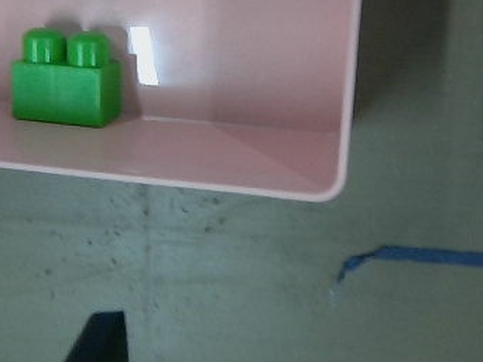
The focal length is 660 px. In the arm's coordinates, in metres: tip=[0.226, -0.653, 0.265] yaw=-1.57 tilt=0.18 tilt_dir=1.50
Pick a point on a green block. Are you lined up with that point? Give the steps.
Green block: at (64, 82)
Going straight down, the gripper lands at: (370, 134)
Error right in the picture ≈ -0.190 m
Error up in the picture ≈ 0.038 m
Picture right, in the arm's axes = (cos(yaw), sin(yaw)) = (cos(-1.57), sin(-1.57)) = (0.001, -1.000)
Picture up, in the arm's axes = (-sin(yaw), cos(yaw)) = (1.000, 0.001)
Move = error right × picture right + error up × picture up = -0.190 × (0.001, -1.000) + 0.038 × (1.000, 0.001) = (0.038, 0.190) m
Target = tip + move = (0.226, -0.653) + (0.038, 0.190) = (0.264, -0.463) m
Length of the move = √(0.038² + 0.190²) = 0.194 m
Lined up (within 0.02 m)? 0.194 ≥ 0.02, so no
